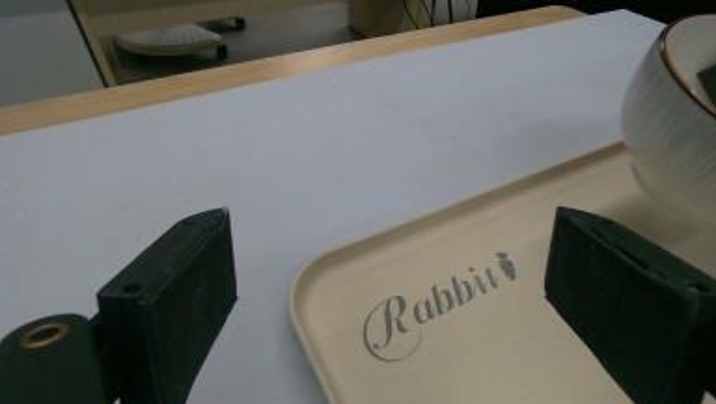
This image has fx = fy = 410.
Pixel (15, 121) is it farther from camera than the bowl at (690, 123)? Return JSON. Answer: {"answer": true}
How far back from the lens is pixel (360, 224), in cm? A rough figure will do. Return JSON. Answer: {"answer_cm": 26}
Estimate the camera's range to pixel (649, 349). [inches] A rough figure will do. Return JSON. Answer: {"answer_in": 3}
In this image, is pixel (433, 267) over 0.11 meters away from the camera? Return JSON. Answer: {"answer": true}
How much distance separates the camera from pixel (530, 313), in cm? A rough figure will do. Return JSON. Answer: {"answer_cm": 21}
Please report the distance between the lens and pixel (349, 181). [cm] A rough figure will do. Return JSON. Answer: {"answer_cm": 29}
